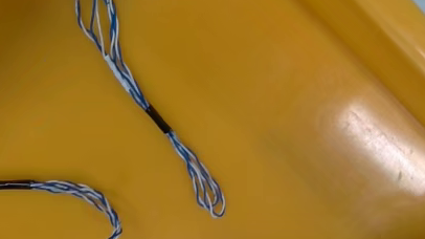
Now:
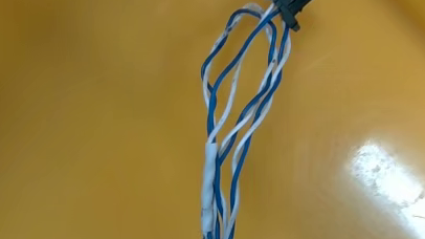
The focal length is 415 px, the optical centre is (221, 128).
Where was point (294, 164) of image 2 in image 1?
[204, 52]
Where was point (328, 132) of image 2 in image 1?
[223, 34]
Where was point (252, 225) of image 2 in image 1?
[181, 89]
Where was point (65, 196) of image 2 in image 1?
[73, 70]
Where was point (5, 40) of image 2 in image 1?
out of view
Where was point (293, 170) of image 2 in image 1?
[203, 56]
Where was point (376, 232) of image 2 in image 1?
[254, 95]
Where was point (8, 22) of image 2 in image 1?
out of view
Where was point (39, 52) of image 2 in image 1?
out of view
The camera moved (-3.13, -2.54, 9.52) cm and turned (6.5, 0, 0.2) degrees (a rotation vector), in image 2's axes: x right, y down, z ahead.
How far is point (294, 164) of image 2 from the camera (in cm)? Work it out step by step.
Same point in image 1: (204, 52)
Lens distortion: small
Corrected for the turn = (204, 52) rotated by (-6.5, 0, -0.2) degrees = (204, 100)
Parallax in x = 204 - 294 = -90 px
Pixels from centre = 204 - 221 = -17 px
Depth = (focal length × move right - pixels from centre × move ahead) / parallax = (415 × (-3.13) - (-17) × 9.52) / (-90) = (-1298.95 - (-161.84)) / (-90) = -1137.11 / (-90) = 12.6 cm
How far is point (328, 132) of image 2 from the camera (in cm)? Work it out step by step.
Same point in image 1: (223, 34)
Lens distortion: small
Corrected for the turn = (223, 34) rotated by (-6.5, 0, -0.2) degrees = (223, 82)
Parallax in x = 223 - 328 = -105 px
Pixels from centre = 223 - 221 = 2 px
Depth = (focal length × move right - pixels from centre × move ahead) / parallax = (415 × (-3.13) - 2 × 9.52) / (-105) = (-1298.95 - 19.04) / (-105) = -1317.99 / (-105) = 12.6 cm
